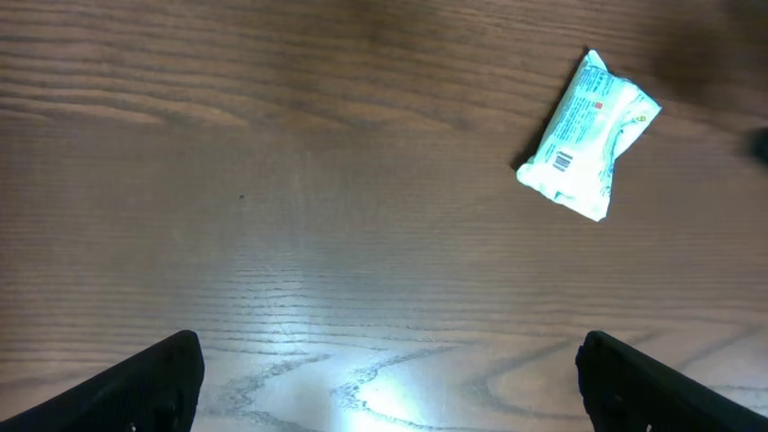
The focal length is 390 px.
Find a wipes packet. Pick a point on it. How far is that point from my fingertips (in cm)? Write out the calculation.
Where the fingertips would meet: at (383, 354), depth: about 9.5 cm
Wipes packet: at (606, 112), depth: about 30.8 cm
Forward = object depth - fingertip depth = 30.8 - 9.5 = 21.3 cm
Right of the fingertips: about 17.5 cm
Down from the fingertips: about -11.7 cm
Straight-line distance = sqrt(forward^2 + right^2 + down^2) = sqrt(21.3^2 + 17.5^2 + (-11.7)^2) = 29.9 cm
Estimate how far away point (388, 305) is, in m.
0.322
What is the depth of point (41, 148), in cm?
27.8
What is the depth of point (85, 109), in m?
0.280
